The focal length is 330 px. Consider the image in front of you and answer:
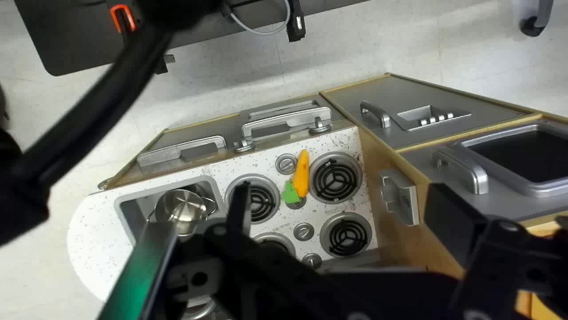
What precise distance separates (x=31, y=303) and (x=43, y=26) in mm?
1393

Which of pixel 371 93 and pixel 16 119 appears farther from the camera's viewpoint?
pixel 16 119

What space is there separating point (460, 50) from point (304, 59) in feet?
1.945

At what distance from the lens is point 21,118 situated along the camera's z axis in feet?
4.063

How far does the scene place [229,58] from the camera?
1217 millimetres

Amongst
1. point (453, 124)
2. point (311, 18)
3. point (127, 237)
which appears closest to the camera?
point (453, 124)

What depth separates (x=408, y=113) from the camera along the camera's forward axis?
0.735 m

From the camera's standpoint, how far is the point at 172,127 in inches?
51.16

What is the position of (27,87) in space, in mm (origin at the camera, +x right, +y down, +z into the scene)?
(-943, -267, 1202)

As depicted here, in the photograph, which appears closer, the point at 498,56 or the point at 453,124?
the point at 453,124

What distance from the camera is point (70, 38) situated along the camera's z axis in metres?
0.676

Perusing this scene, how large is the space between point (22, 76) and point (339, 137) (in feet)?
3.913

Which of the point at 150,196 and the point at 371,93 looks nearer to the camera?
the point at 150,196

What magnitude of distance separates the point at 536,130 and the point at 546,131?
1.5 cm

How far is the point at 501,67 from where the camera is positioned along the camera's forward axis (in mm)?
1264

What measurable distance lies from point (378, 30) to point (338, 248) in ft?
2.693

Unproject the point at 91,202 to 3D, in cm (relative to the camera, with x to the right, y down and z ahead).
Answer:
(-46.0, 10.1, 78.1)

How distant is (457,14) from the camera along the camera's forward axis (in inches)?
46.68

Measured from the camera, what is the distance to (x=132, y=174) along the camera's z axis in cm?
84.8

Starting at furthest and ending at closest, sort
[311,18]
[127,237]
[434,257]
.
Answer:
[311,18], [127,237], [434,257]

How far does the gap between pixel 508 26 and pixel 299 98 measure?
82.3 cm

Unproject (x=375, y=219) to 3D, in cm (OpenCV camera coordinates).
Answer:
(22.0, 14.2, 78.2)

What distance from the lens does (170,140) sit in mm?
1060
